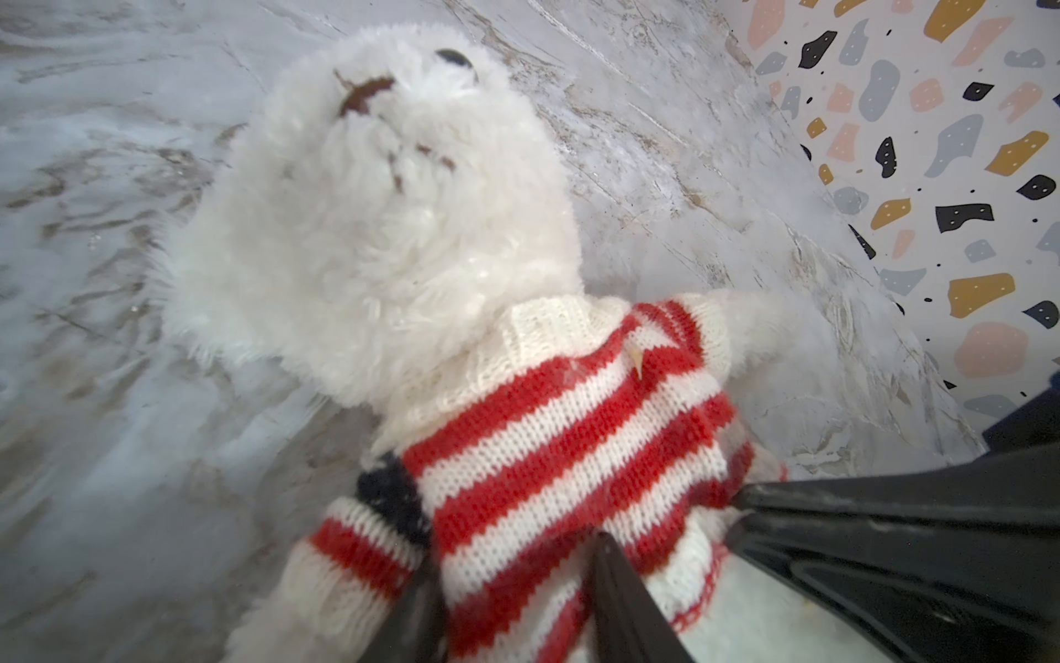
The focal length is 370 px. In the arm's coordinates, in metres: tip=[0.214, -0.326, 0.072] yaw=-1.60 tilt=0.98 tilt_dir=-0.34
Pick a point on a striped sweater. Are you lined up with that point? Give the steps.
Striped sweater: pixel (545, 459)
Spot straight below the gripper: (520, 564)
Gap right in the picture ≈ -0.004 m
Gap up in the picture ≈ 0.021 m
Picture right, in the arm's axes = (cos(yaw), sin(yaw)) = (cos(-1.60), sin(-1.60)) = (-0.029, -1.000)
Picture up, in the arm's axes = (-sin(yaw), cos(yaw)) = (1.000, -0.029)
Move = gap right × picture right + gap up × picture up = -0.004 × (-0.029, -1.000) + 0.021 × (1.000, -0.029) = (0.021, 0.003) m
Target = tip + move = (0.214, -0.326) + (0.021, 0.003) = (0.235, -0.323) m
Distance to move = √(0.021² + 0.003²) = 0.021 m
Lined up (within 0.02 m)? 0.021 ≥ 0.02, so no
